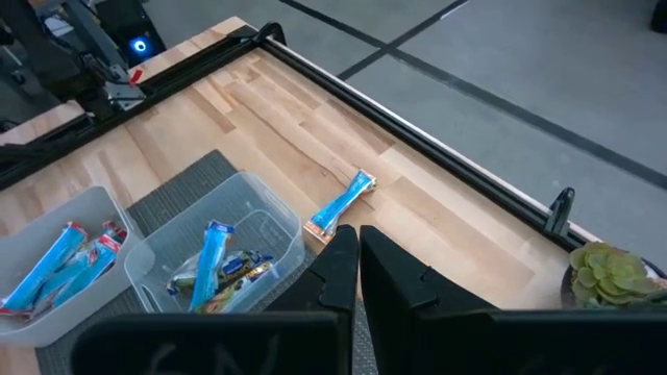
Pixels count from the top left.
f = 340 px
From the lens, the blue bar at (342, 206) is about 487 millimetres away.
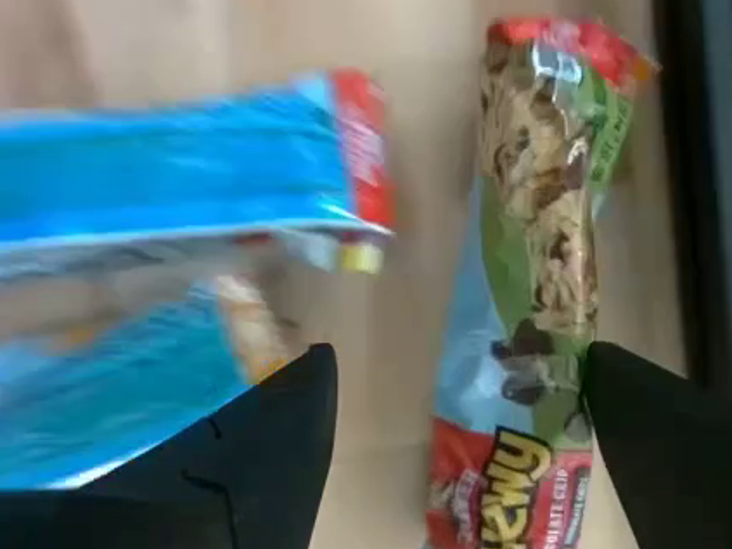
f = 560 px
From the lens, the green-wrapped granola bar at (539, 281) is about 105 millimetres away.
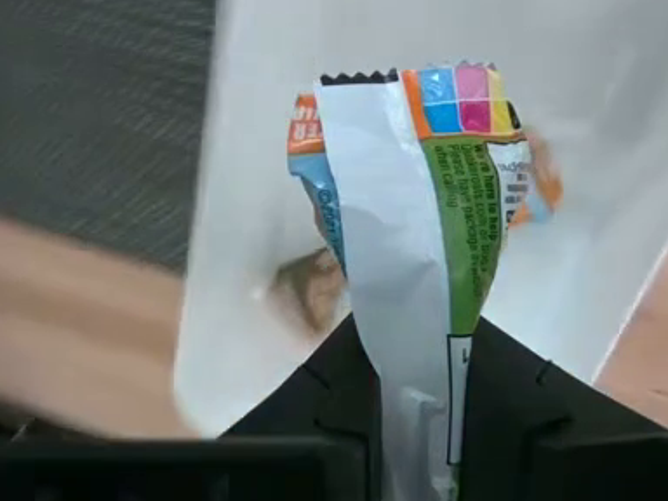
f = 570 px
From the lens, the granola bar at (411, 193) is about 73 millimetres away.
